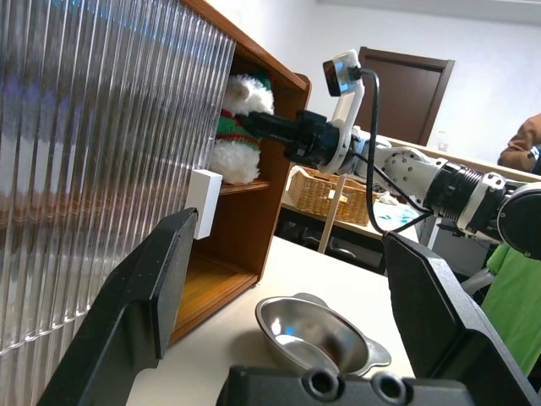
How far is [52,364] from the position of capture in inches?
7.94

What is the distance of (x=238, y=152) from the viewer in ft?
1.21

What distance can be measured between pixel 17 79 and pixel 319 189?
1064 millimetres

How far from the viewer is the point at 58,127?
0.16m

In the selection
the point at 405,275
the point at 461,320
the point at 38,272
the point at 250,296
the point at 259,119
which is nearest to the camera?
the point at 461,320

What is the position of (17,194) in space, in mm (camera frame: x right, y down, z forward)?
(-118, -5, 154)

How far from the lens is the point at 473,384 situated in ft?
0.23

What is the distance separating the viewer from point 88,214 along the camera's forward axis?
19.4 centimetres

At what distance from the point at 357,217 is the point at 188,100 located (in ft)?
3.32

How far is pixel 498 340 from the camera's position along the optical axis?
0.07 meters

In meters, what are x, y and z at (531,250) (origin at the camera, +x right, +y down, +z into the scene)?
(0.240, 0.043, 0.303)

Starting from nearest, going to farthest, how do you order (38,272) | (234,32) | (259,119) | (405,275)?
(405,275)
(38,272)
(234,32)
(259,119)

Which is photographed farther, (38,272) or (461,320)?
(38,272)

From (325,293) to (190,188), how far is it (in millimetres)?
364

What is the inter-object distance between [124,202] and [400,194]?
0.30 metres

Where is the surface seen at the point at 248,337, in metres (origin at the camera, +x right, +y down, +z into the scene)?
(-0.026, 0.159, 0.394)

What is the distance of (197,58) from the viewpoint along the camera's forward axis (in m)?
0.24

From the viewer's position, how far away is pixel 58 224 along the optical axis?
0.18 m

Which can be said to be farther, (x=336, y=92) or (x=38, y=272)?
(x=336, y=92)

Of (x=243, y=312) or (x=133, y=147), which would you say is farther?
(x=243, y=312)

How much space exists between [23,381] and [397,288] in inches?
8.37

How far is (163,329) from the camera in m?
0.08

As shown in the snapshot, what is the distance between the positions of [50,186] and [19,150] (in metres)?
0.02
